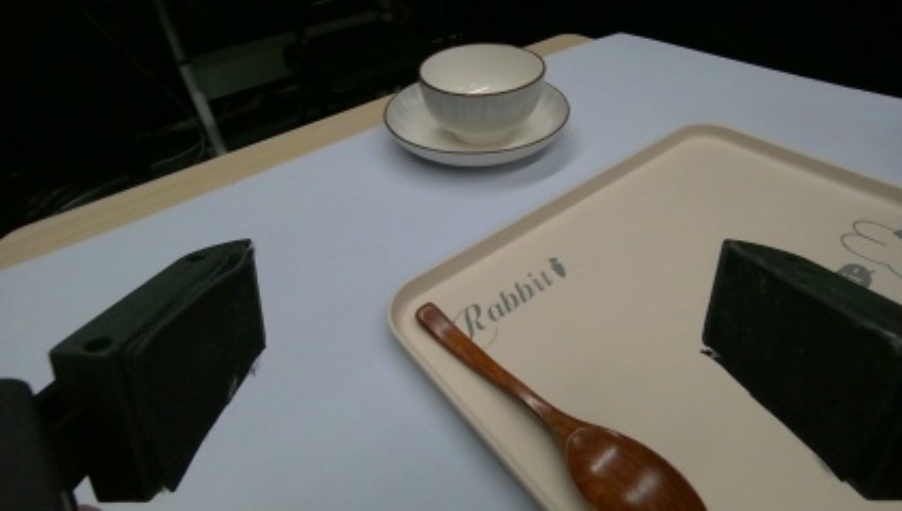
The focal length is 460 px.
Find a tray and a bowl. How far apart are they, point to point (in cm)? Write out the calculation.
Tray: pixel (575, 292), depth ≈ 31.0 cm
Bowl: pixel (479, 79), depth ≈ 46.2 cm
Difference in the image plane ≈ 20.8 cm
Depth difference = 46.2 - 31.0 = 15.2 cm
Total distance = √(difference in the image plane² + depth difference²) = √(20.8² + 15.2²) = 25.8 cm
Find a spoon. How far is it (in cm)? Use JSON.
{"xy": [624, 477], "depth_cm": 20.4}
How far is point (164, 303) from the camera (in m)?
0.067
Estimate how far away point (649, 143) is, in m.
0.421
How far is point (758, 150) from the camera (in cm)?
41.9
